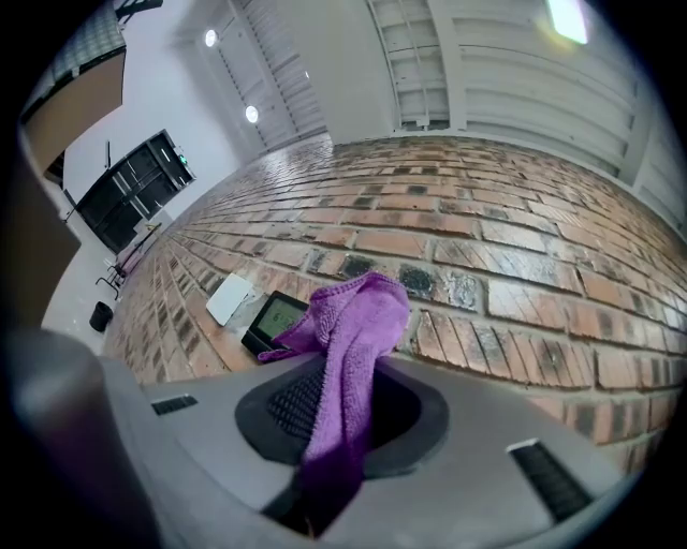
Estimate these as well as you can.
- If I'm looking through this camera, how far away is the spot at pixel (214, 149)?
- Depth: 327.4 cm.
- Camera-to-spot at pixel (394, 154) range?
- It's 51.4 cm away.
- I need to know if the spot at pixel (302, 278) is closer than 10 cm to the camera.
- no
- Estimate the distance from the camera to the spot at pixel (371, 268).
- I'd say 21.9 cm.
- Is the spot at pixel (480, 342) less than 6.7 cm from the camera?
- no
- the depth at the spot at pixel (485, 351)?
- It's roughly 11.6 cm from the lens.
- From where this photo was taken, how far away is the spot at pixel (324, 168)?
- The camera is 60.7 cm from the spot at pixel (324, 168).
